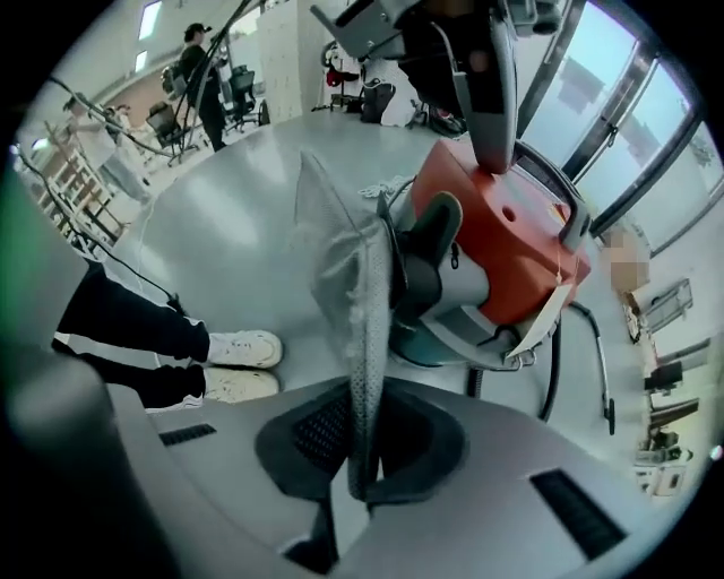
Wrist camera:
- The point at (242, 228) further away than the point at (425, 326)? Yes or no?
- Yes.
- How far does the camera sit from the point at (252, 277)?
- 0.492m.
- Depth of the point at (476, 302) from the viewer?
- 0.128m.
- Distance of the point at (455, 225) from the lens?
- 0.090m.
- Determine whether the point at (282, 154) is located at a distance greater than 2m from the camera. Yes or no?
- No.
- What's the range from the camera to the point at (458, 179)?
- 0.111m.
